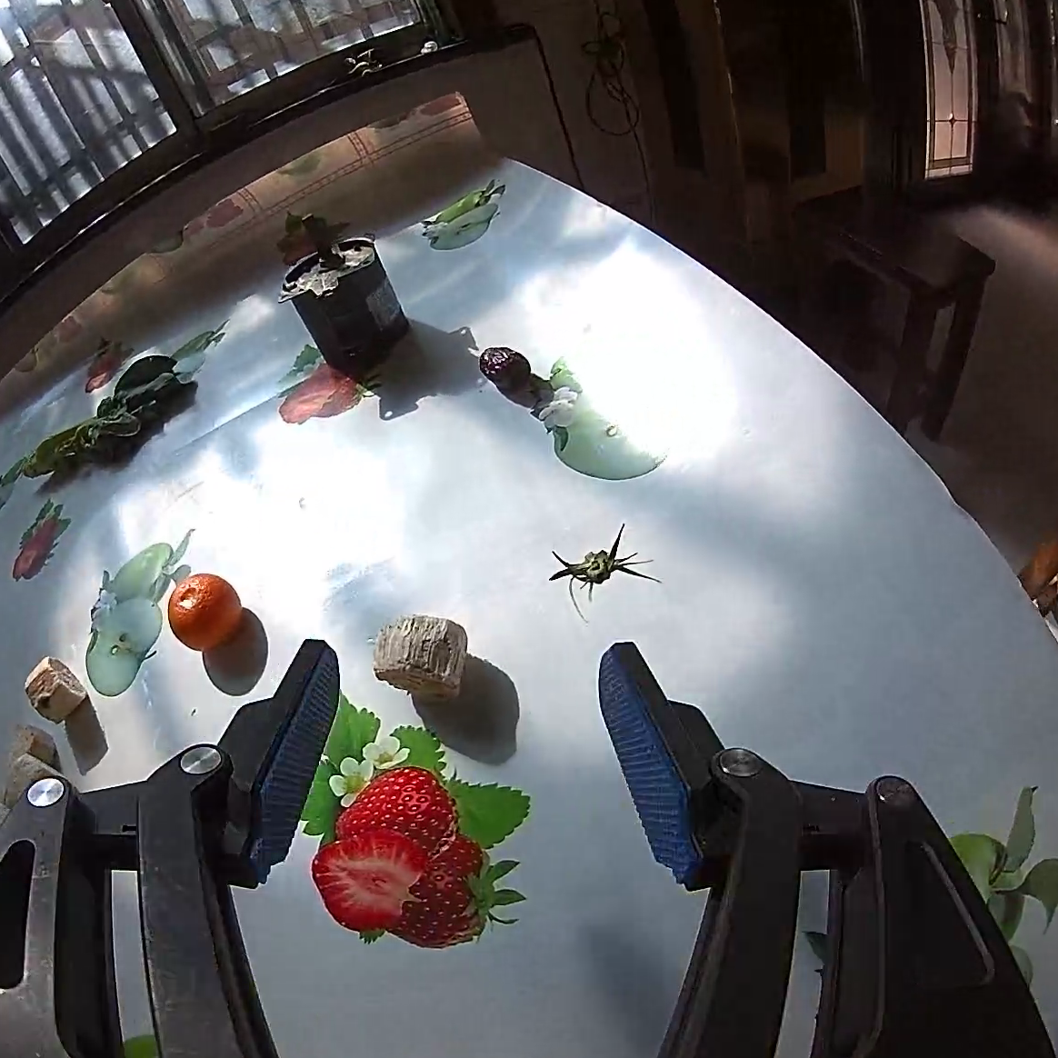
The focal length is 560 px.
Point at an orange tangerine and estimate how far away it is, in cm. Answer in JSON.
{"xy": [204, 609], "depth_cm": 20.6}
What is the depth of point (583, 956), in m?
0.113
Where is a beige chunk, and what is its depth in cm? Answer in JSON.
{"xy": [423, 656], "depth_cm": 16.1}
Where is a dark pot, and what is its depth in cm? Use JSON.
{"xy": [346, 314], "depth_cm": 29.6}
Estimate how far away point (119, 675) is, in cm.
22.8
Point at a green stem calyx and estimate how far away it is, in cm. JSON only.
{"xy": [598, 566], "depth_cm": 18.8}
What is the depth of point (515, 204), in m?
0.366
